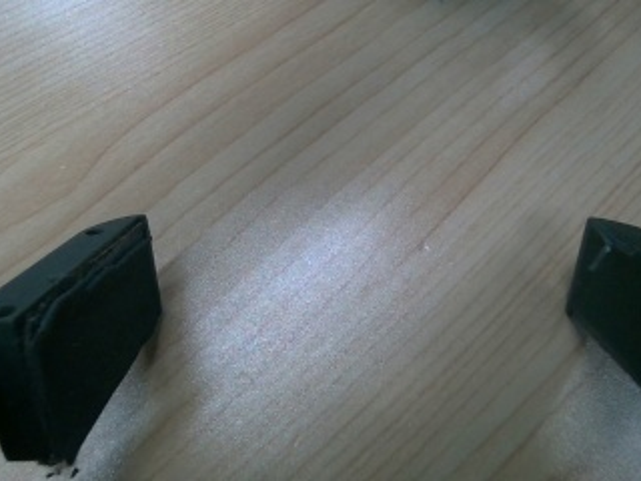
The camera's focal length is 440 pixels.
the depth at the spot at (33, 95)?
12.3 centimeters

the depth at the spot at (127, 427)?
9.0 centimeters

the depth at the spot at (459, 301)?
9.9 centimeters

